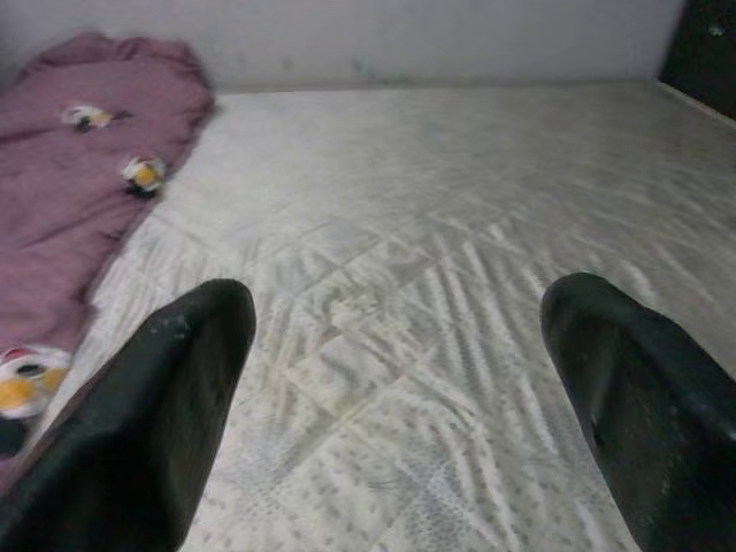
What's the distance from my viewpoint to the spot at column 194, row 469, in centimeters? Its depth is about 7.5 centimeters.
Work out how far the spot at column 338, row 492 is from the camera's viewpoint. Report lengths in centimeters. 41.7 centimeters, roughly.
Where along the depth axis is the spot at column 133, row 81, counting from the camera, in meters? Maybe 1.091 meters.
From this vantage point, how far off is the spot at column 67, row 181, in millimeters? Roughly 816 millimeters from the viewpoint.
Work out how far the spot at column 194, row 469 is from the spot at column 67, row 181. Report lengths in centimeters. I'd say 91.4 centimeters.
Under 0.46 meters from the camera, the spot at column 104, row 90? No
